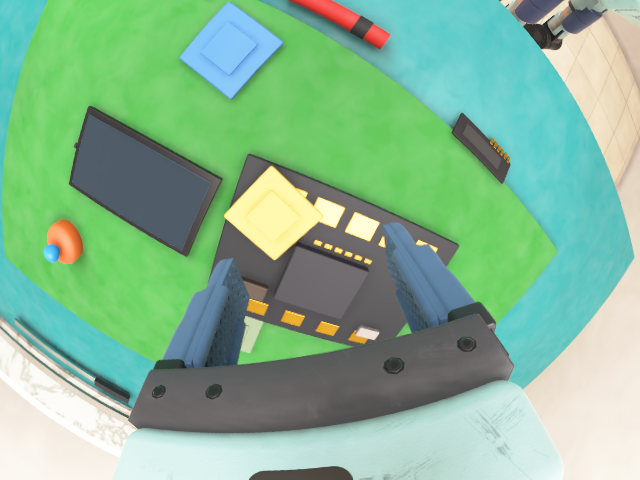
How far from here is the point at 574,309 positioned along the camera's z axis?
47.7 cm

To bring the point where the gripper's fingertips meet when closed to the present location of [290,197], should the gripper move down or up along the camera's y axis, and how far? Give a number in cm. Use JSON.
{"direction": "up", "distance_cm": 6.0}

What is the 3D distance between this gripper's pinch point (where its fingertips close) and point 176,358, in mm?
88

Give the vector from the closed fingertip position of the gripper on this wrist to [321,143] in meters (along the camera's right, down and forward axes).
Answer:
(0.006, -0.120, 0.147)

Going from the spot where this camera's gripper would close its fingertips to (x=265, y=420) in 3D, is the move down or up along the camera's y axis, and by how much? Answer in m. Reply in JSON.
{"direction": "down", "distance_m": 0.025}

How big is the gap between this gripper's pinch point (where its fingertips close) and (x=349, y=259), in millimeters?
208

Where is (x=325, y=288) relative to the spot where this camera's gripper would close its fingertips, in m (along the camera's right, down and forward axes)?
(0.011, 0.049, 0.204)

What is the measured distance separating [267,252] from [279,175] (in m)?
0.097

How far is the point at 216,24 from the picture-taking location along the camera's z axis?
8.95 inches

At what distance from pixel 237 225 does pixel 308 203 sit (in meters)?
0.088

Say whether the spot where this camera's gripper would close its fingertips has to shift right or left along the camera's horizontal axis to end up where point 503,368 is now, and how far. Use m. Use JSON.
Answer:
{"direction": "right", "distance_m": 0.043}

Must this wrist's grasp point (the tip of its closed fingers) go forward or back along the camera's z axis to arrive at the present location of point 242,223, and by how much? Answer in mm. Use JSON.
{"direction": "forward", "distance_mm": 168}

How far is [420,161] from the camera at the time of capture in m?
0.313

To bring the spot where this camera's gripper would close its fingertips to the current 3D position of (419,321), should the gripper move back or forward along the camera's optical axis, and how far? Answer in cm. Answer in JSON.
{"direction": "back", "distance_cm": 5.1}

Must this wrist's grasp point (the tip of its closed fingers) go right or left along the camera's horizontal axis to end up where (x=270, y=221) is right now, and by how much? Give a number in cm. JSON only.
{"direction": "left", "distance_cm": 5.2}

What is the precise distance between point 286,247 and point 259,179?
0.291 ft

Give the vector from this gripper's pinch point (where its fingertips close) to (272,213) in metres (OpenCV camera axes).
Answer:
(-0.049, -0.043, 0.161)

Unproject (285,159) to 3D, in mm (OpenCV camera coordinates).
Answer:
(-39, -90, 305)

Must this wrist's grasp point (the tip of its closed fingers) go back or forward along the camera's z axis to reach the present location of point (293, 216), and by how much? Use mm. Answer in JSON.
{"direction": "forward", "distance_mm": 164}

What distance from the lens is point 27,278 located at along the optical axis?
36.4 cm
